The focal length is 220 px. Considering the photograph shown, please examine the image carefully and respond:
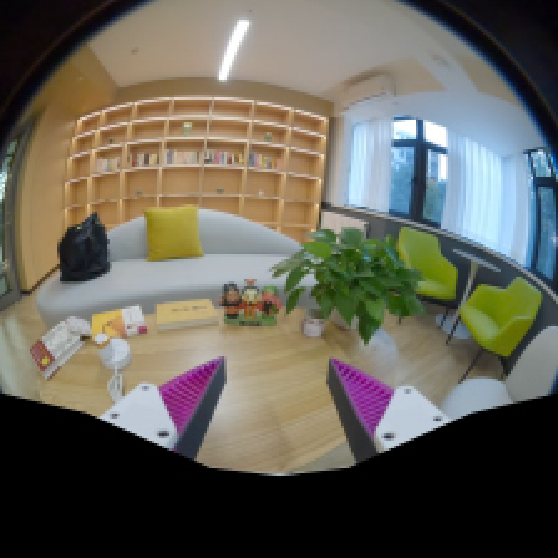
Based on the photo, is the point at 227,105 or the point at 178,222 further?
the point at 227,105

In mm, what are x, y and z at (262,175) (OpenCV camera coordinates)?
(-233, -1447, 2838)

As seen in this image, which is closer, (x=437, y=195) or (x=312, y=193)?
(x=437, y=195)

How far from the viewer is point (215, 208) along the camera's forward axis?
2718mm

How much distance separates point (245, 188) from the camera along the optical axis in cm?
267.0

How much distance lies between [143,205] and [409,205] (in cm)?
355.1

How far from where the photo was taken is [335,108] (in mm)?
2420

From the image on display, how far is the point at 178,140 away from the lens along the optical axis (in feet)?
6.938

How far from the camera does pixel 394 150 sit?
238.3 centimetres

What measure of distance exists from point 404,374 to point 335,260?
104.6cm

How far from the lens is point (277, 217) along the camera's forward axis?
3.035m

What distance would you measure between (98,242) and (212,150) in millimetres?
2133

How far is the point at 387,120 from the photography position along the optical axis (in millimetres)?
2059

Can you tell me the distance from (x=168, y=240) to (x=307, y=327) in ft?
3.648

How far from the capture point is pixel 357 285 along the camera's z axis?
55.6 centimetres

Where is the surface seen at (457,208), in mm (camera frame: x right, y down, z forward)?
(2103, -829, 1803)

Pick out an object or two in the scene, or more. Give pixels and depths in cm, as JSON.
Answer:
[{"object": "plant", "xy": [357, 275], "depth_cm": 54.6}, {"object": "grey sofa", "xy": [150, 262], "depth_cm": 120.5}]

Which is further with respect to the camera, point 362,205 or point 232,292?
point 362,205
